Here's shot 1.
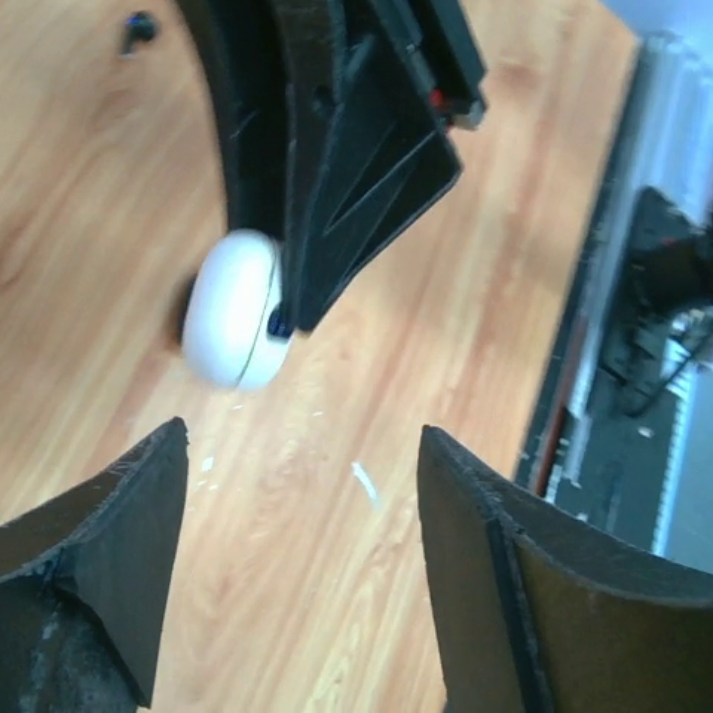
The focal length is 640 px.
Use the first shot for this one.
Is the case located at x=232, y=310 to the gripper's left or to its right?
Left.
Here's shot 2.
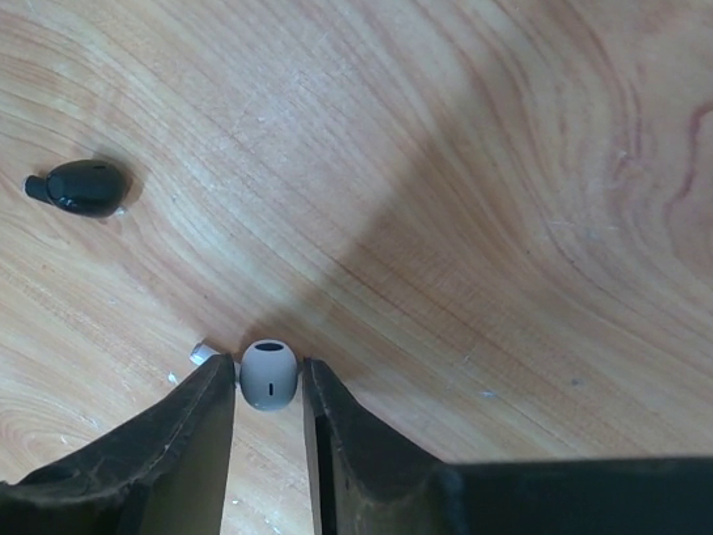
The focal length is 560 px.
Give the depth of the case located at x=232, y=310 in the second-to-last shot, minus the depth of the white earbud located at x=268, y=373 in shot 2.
5.5 centimeters.
